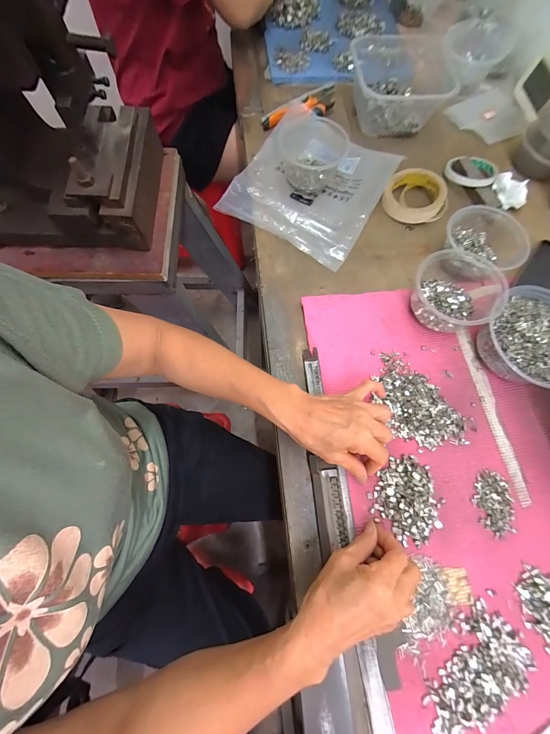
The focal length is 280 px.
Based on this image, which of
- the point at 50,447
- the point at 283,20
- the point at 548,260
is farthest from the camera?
the point at 283,20

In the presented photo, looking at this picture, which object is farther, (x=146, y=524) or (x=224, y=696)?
(x=146, y=524)

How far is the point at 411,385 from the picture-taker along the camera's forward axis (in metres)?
0.376

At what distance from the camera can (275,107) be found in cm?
54.5

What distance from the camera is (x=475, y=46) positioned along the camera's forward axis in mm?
572

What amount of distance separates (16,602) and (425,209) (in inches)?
25.92

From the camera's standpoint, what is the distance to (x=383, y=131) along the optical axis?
1.747 ft

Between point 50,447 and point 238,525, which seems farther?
point 238,525

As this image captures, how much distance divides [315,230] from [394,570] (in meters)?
0.471

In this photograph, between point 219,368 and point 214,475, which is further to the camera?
point 214,475

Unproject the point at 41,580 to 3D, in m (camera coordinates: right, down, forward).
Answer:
(-0.171, 0.157, 0.204)

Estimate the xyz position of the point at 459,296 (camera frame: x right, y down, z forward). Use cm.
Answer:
(26.9, -10.2, 40.5)

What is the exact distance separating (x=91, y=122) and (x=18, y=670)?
2.155 feet

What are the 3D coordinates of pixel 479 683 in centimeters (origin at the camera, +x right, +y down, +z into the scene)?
(20.8, 32.0, 28.2)

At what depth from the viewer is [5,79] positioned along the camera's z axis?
0.957ft

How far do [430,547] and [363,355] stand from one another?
0.245 meters

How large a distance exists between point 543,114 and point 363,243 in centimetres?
38.4

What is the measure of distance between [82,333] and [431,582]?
1.464ft

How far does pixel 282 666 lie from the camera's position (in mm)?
241

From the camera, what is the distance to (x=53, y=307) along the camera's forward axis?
9.01 inches

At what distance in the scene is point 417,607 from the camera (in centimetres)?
30.4

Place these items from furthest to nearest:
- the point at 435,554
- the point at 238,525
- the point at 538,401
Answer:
the point at 238,525 → the point at 538,401 → the point at 435,554

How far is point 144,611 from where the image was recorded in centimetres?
42.8
